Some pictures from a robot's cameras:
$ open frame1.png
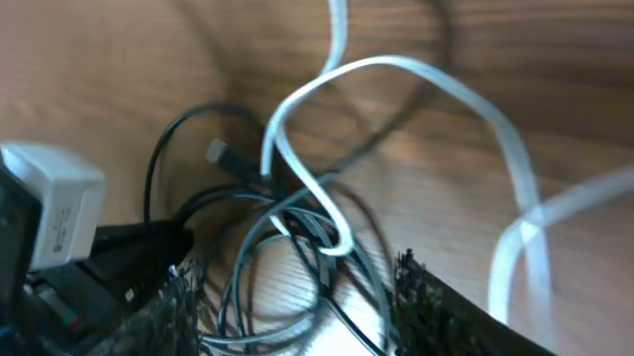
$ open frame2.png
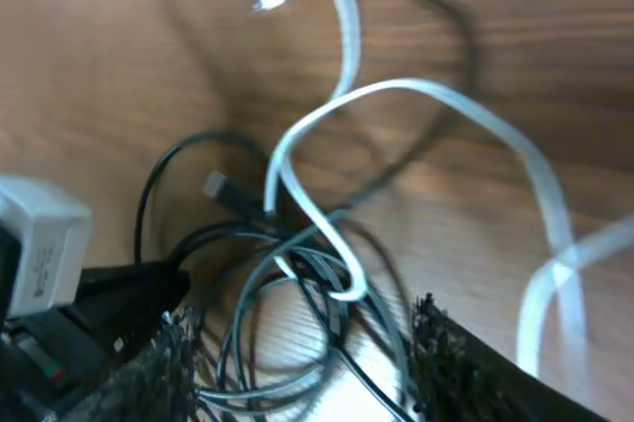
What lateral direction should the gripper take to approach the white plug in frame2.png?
Left.
